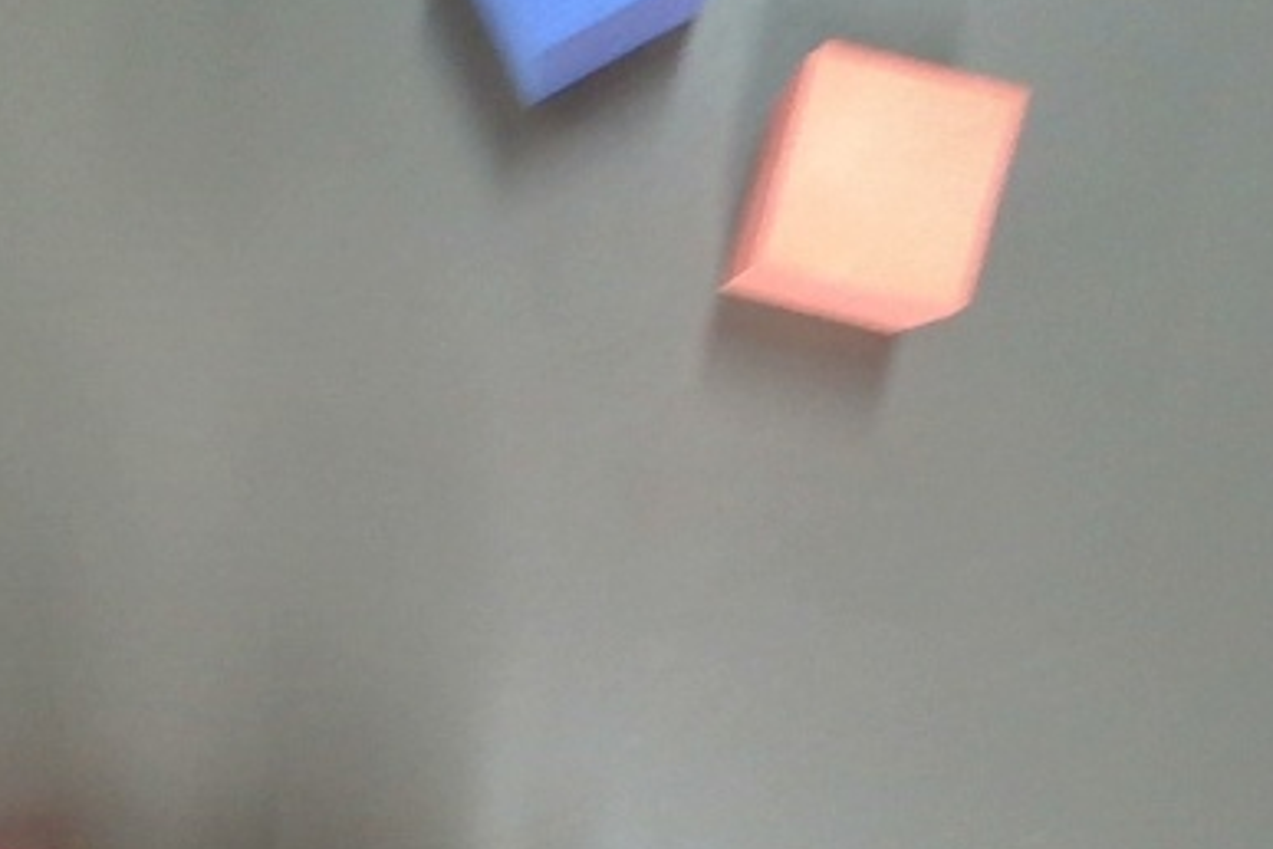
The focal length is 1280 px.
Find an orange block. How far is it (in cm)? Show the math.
Location: (889, 146)
Endpoints: (765, 159), (993, 223)
Apparent size = √((993 − 765)² + (223 − 159)²) = 237 px
Actual size ≈ 6.7 cm
Distance = focal length × actual size / apparent size = 1280 × 6.7 / 237 = 36.2 cm
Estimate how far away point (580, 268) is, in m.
0.426
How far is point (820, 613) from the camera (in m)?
0.438
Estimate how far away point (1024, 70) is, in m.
0.409
